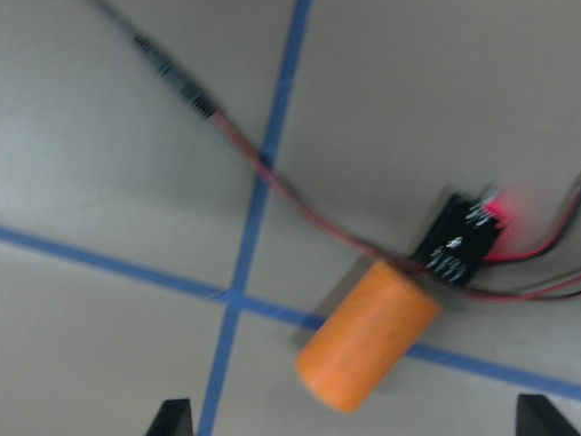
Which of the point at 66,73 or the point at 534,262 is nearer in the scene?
the point at 534,262

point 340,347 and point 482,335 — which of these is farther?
point 482,335

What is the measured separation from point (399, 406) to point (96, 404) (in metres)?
0.190

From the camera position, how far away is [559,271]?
0.295 metres

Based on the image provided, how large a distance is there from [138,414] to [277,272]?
0.127 metres

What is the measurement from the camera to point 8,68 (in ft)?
1.069

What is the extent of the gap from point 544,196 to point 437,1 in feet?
0.406

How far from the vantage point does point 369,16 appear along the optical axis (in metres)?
0.295

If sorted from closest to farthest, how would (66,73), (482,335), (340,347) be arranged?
(340,347)
(482,335)
(66,73)

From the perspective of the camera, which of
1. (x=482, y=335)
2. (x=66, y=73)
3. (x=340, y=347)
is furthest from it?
(x=66, y=73)

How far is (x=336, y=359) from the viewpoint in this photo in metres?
0.280

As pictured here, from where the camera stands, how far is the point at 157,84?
31.8 cm

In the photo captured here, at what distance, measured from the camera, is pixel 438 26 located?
292 millimetres

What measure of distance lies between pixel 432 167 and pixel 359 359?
114 mm

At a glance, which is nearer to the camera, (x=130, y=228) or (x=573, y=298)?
(x=573, y=298)

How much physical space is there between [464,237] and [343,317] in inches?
3.09

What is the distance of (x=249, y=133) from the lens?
0.310 metres

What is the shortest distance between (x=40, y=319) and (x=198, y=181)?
0.440 feet

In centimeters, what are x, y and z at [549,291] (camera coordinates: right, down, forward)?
(14.7, 4.2, 29.6)

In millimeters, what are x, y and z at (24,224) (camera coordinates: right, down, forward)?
(-164, 4, 334)

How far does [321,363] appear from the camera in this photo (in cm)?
28.4

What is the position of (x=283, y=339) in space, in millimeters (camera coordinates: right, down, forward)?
(-4, 73, 319)

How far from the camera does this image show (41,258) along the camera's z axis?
33.5 cm
